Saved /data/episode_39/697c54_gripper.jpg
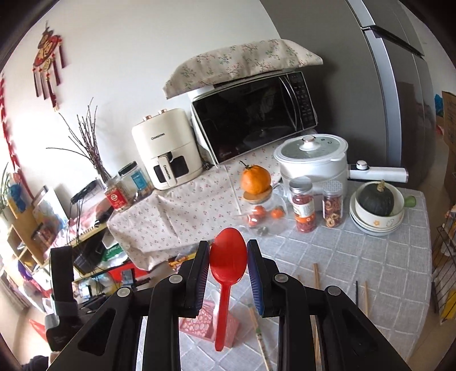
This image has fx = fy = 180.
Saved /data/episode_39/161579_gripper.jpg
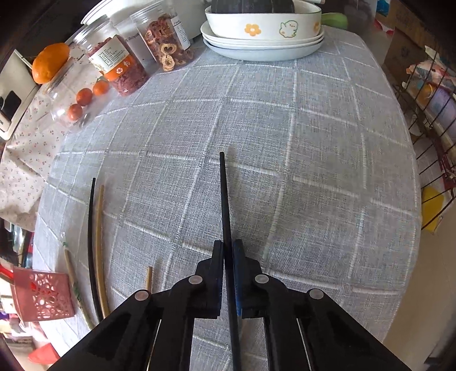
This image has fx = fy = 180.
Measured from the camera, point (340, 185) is 0.117 m away.
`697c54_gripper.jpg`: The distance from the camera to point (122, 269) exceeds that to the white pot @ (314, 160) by 0.413 m.
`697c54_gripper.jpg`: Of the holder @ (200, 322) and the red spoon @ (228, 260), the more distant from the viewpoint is the holder.
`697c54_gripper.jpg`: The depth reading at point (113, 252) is 0.731 m.
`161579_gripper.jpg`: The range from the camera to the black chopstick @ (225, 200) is 0.131 m.
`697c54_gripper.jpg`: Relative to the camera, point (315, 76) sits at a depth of 0.601 m.
